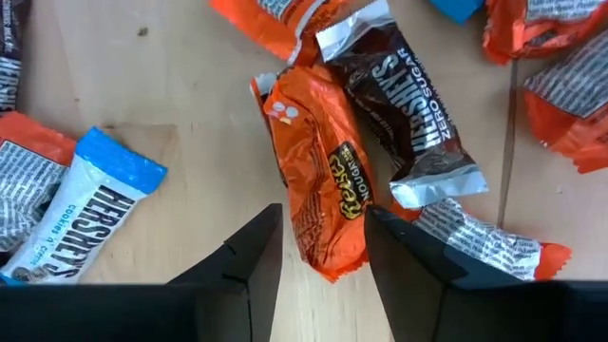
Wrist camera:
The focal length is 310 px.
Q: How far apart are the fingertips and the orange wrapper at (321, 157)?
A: ~2 centimeters.
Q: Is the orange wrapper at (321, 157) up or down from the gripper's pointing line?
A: Up.
